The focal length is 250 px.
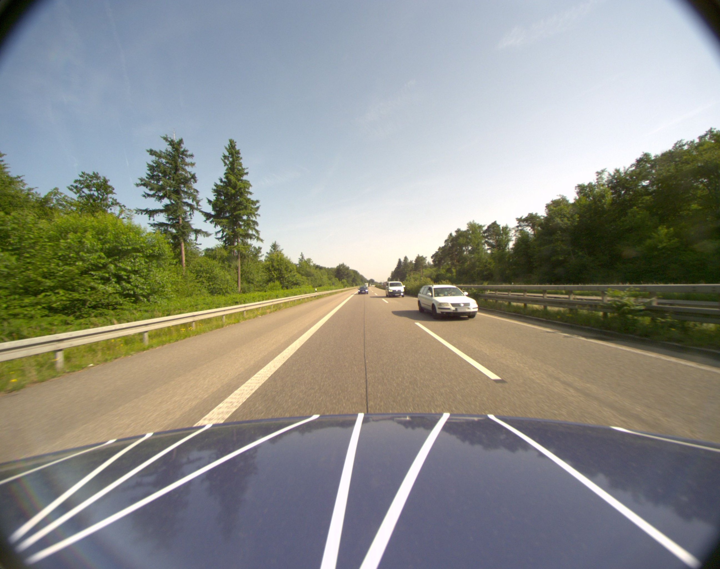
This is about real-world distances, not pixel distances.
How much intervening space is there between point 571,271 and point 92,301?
49.7 meters

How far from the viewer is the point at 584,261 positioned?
35630mm

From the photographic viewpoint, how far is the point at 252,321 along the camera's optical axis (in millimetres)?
12805

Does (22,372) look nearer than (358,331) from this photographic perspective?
Yes

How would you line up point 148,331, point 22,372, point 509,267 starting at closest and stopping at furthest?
point 22,372 → point 148,331 → point 509,267

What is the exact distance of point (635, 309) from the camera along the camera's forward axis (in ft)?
21.6

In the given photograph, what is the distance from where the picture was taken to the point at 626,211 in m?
37.6

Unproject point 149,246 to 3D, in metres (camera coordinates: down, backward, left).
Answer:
(-1.82, -11.19, 9.38)

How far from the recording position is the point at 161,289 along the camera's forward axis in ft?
37.8

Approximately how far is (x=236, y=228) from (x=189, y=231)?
310 inches

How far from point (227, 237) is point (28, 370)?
5252cm

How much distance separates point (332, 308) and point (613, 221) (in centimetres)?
4577

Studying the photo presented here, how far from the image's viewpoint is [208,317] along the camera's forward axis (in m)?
10.0

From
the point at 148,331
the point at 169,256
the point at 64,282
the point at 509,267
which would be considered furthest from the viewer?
the point at 509,267

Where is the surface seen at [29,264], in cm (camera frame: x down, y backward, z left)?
(-70, -788, 1036)

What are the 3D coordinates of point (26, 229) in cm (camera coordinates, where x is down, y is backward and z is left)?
(-177, -772, 1021)

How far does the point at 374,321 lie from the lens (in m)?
11.5

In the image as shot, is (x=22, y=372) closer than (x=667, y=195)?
Yes

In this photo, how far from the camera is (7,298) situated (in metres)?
6.60

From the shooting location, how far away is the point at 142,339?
274 inches

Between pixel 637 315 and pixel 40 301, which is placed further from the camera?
pixel 40 301

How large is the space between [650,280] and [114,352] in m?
43.8

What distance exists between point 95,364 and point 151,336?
1615 millimetres
